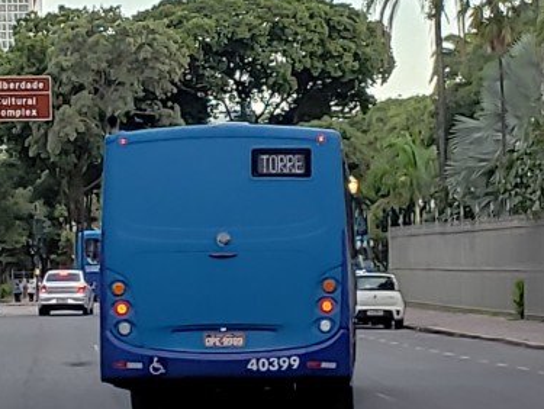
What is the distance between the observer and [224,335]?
16.7 meters

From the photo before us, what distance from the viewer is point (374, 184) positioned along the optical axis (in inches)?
2734

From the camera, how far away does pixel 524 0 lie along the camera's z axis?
2054 inches

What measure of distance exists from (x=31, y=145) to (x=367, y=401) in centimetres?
4994

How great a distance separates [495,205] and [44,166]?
87.3 feet

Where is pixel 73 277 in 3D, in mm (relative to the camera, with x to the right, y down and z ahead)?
(-6784, 2500, 57828)

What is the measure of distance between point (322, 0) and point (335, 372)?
6256 cm

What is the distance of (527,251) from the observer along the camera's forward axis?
143 feet

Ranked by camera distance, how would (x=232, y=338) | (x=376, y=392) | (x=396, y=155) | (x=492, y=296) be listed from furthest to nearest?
1. (x=396, y=155)
2. (x=492, y=296)
3. (x=376, y=392)
4. (x=232, y=338)

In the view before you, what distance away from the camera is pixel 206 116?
7464 centimetres

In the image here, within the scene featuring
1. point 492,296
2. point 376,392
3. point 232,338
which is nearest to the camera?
point 232,338

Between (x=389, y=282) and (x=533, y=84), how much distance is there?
12.2 metres

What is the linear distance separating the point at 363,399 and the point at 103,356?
510 cm

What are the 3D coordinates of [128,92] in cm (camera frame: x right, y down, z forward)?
(-570, -446, 6702)

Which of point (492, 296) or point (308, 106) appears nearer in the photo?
point (492, 296)

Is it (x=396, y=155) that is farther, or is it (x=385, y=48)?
(x=396, y=155)

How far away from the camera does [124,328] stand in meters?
16.7

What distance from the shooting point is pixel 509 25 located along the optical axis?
5283cm

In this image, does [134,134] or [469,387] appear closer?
[134,134]

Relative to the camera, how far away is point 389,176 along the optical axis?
6781 cm

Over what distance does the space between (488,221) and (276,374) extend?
31203mm

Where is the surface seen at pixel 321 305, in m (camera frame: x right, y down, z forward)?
(0.49, 0.99, 16.76)

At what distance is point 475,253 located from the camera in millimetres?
48918
